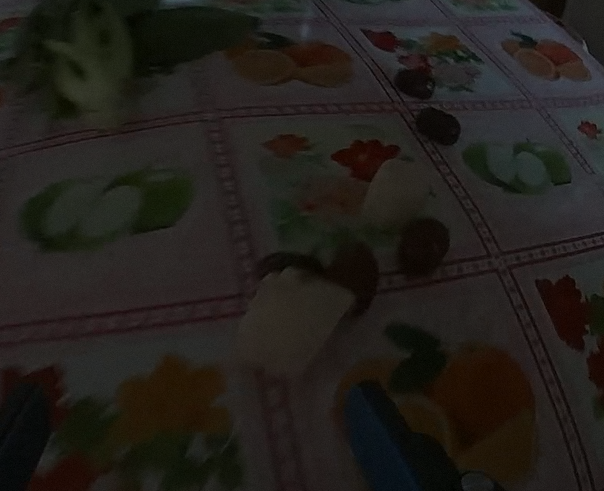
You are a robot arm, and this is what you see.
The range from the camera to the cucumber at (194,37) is 30.0 centimetres.
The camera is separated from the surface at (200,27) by 30.6 centimetres.
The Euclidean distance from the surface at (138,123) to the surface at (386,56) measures 19.0 centimetres.
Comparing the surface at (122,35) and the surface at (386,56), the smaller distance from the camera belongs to the surface at (122,35).
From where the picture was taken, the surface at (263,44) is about 31.6 centimetres away.
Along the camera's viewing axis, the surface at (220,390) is 16.1 centimetres out.
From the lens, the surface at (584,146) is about 29.0 centimetres away.
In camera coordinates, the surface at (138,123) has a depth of 24.5 centimetres.
